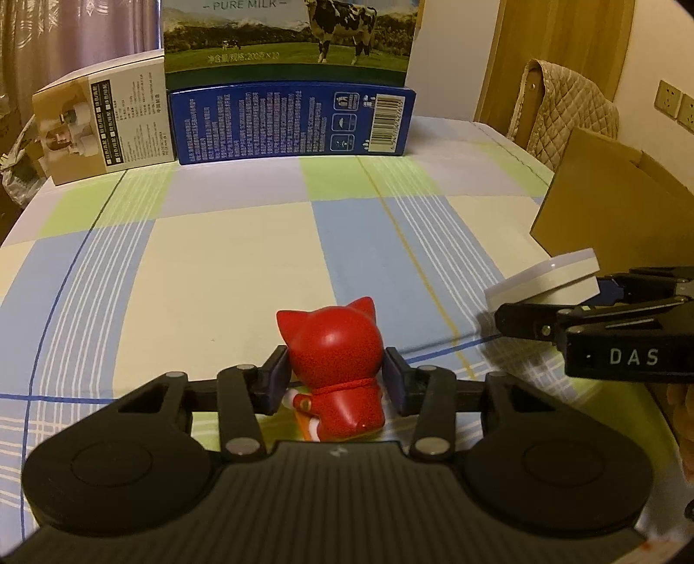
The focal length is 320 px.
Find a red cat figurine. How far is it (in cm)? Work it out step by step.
Position in the image: (336, 343)
Edge pixels: (297, 376), (380, 364)
Span in the image = √((380 - 297)² + (376 - 364)²) = 84 px
Physical span ≈ 3.5 cm
Depth = focal length · physical span / span in the image = 320 · 3.5 / 84 = 13.3 cm
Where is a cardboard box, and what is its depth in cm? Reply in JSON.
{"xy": [610, 200], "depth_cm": 18.9}
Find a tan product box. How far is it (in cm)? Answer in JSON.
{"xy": [102, 120], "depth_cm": 25.6}
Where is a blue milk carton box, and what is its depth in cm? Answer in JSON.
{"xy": [251, 120], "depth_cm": 30.9}
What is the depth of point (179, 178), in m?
0.300
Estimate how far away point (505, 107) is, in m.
0.550
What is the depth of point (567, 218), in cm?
24.0
